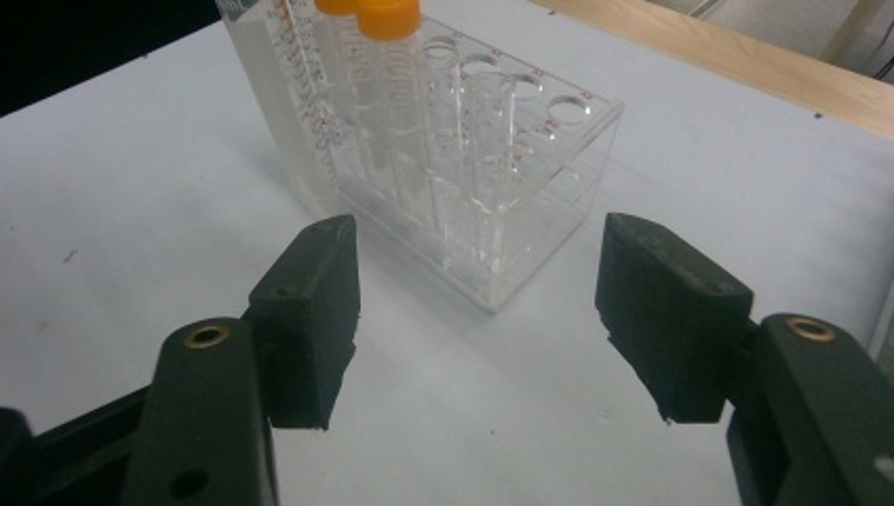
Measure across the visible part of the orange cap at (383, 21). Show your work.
Physical size: about 1.9 cm
Opposite edges: (359, 21), (420, 21)
Size in the image = 420 - 359 = 61 px
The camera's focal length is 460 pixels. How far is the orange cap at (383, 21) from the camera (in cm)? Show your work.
Distance from the camera = focal length * physical size / size in the image = 460 * 1.9 / 61 = 14.3 cm
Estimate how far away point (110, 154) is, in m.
0.284
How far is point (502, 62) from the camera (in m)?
0.209
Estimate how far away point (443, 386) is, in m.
0.195
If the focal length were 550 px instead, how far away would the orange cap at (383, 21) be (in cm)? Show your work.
Distance from the camera = focal length * physical size / size in the image = 550 * 1.9 / 61 = 17.1 cm
